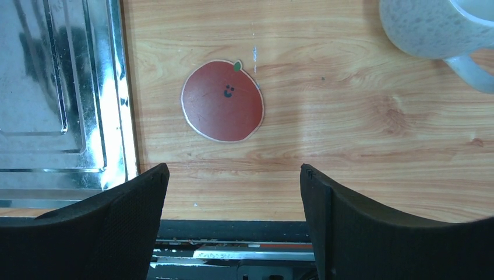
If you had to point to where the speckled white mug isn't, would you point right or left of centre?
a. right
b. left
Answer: b
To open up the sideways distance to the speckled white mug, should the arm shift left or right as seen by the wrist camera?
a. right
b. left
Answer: b
